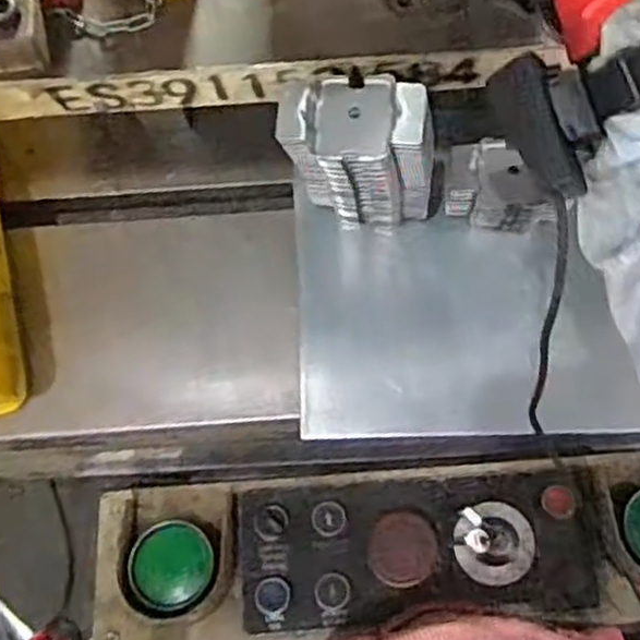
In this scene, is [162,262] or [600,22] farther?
[162,262]

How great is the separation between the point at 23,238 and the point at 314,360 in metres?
0.258

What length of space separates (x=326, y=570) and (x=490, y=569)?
14.2 cm

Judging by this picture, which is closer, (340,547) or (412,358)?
(412,358)

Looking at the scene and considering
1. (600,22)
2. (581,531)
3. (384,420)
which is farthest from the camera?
(581,531)

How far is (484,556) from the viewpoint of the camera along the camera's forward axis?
0.700 m

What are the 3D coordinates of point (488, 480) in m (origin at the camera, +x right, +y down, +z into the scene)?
(0.152, 0.144, 0.722)

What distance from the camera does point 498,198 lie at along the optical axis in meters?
0.582

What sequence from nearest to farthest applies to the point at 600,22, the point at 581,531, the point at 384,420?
the point at 600,22 < the point at 384,420 < the point at 581,531

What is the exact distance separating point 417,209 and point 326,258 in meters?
0.081

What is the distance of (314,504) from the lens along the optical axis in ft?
2.367

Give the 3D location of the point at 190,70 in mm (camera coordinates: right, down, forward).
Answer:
(-86, -167, 547)

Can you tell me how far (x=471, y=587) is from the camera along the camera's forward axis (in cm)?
69.7

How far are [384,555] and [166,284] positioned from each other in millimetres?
297

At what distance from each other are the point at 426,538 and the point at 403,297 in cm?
22.2

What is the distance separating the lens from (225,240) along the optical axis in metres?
0.648

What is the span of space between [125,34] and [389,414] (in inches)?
12.94

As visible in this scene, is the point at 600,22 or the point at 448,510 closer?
the point at 600,22

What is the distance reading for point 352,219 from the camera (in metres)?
0.625

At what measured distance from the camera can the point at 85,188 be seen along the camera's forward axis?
0.671 m

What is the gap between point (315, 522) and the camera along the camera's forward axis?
0.714 meters

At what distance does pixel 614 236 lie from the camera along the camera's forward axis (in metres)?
0.390

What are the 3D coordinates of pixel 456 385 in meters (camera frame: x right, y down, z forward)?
(0.105, 0.050, 0.621)
